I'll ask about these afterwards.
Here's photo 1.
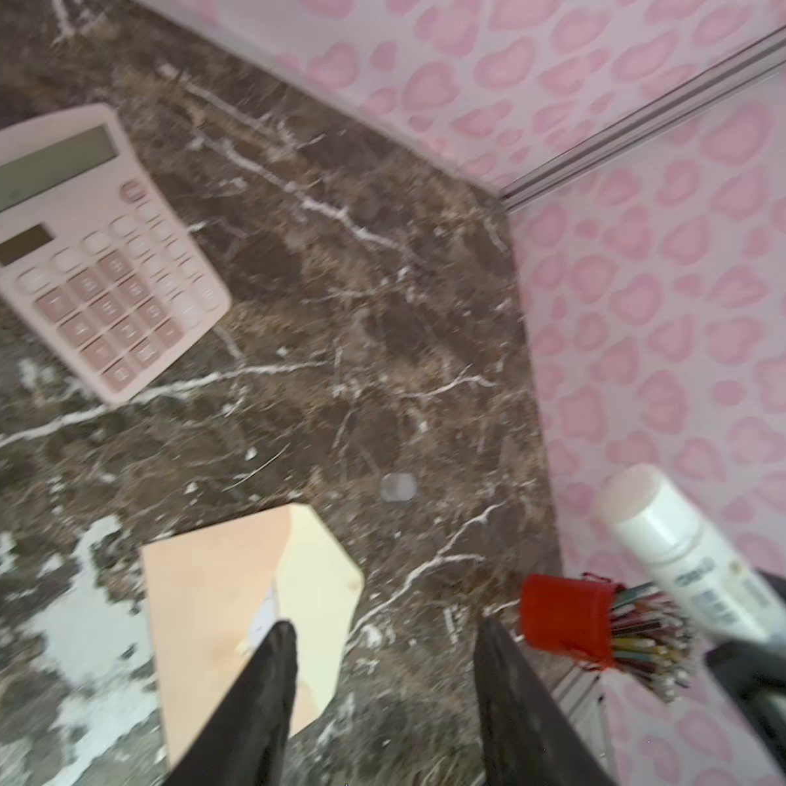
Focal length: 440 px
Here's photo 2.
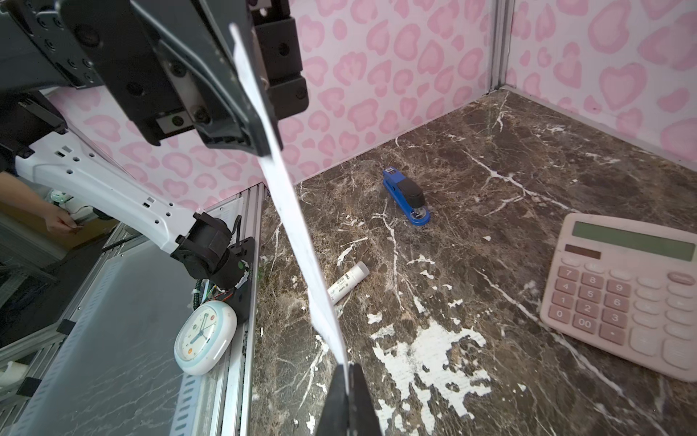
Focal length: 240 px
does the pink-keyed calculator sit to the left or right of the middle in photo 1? Left
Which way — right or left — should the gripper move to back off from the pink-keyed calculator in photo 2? Left
